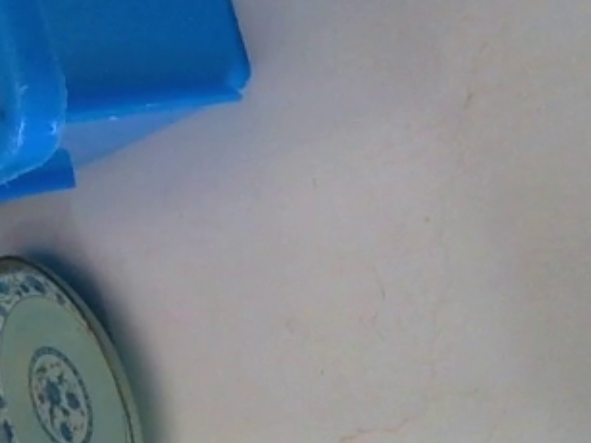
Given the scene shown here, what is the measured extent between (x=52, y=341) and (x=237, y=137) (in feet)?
0.51

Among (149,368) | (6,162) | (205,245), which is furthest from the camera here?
(149,368)

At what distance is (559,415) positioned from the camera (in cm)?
20.5

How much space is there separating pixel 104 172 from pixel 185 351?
0.265 feet

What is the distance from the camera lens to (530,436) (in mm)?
211

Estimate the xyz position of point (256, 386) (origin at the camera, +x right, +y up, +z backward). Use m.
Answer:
(-0.014, -0.059, -0.272)

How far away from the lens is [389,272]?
230 millimetres

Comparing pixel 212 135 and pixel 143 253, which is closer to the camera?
pixel 212 135

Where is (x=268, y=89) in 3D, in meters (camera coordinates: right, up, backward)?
(-0.009, 0.042, -0.247)

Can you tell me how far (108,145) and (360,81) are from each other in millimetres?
96

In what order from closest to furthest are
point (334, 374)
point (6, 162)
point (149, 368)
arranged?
point (6, 162)
point (334, 374)
point (149, 368)

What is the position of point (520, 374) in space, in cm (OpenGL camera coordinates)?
(5.9, -4.1, -21.0)

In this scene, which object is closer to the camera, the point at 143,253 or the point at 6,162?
the point at 6,162

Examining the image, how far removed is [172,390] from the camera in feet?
0.99

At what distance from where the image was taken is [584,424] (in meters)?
0.20

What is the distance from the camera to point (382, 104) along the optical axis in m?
0.22

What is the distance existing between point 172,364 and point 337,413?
0.08 m

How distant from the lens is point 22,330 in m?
0.36

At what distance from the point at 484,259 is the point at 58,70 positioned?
0.12 metres

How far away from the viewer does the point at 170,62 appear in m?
0.22

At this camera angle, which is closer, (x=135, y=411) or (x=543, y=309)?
(x=543, y=309)

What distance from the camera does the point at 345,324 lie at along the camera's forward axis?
0.24 metres

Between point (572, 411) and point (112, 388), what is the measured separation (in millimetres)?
193
